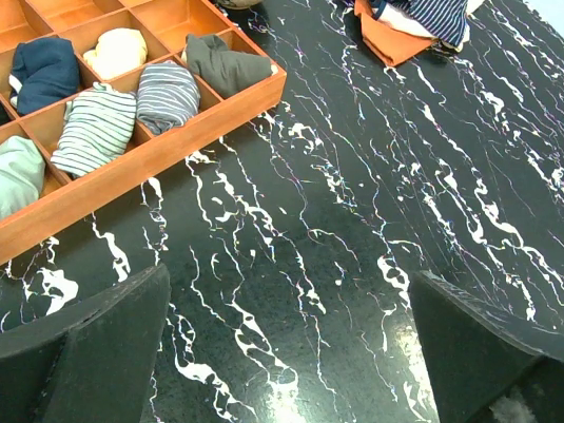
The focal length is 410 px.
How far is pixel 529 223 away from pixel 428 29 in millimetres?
318

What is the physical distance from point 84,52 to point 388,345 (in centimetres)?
45.3

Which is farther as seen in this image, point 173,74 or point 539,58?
point 539,58

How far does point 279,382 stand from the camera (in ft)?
1.159

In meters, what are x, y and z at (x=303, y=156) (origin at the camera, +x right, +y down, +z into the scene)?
(0.025, -0.063, 0.479)

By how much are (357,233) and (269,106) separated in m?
0.188

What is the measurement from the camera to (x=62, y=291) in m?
0.357

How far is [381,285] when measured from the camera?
1.367ft

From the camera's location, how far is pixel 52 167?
37.1cm

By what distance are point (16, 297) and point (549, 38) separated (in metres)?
0.875

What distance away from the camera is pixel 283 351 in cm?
36.6

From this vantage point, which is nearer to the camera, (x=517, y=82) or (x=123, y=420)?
(x=123, y=420)

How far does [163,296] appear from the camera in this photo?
144 millimetres

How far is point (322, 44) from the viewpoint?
0.583 meters

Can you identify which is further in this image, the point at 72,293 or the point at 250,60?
the point at 250,60

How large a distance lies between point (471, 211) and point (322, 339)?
9.89 inches

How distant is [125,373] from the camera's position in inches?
4.31

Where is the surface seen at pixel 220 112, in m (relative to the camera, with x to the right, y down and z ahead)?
(-0.063, -0.103, 0.433)

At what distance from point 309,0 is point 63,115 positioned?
1.330 feet

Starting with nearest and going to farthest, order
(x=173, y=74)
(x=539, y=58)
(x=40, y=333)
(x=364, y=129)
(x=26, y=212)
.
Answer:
1. (x=40, y=333)
2. (x=26, y=212)
3. (x=173, y=74)
4. (x=364, y=129)
5. (x=539, y=58)

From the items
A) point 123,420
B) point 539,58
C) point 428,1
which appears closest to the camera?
point 123,420

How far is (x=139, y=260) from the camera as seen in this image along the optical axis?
384 mm

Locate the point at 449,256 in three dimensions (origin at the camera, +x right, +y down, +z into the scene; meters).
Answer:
(0.187, 0.051, 0.450)
